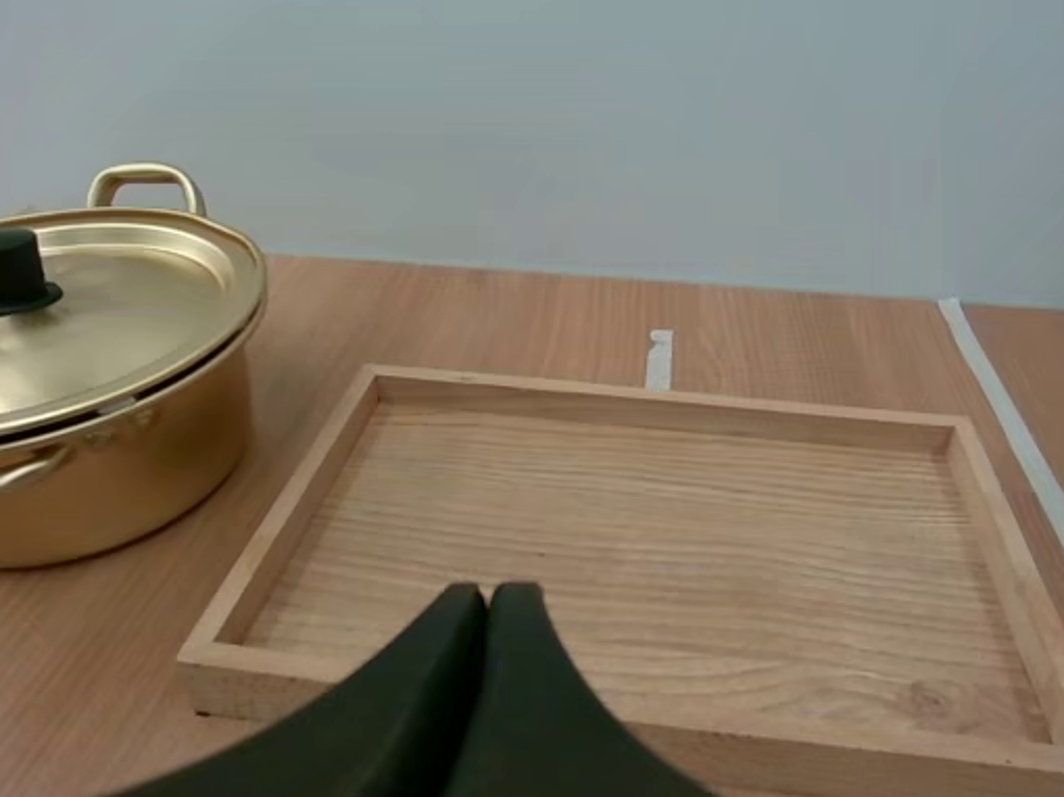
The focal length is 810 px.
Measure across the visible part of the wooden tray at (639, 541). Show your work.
Real span ~ 25.8 cm
Edges: (256, 533), (1061, 629)
Apparent span = sqrt((1061 - 256)**2 + (629 - 533)**2) = 811 px
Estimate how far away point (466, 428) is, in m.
0.345
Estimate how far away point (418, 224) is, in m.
0.478
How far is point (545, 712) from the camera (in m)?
0.076
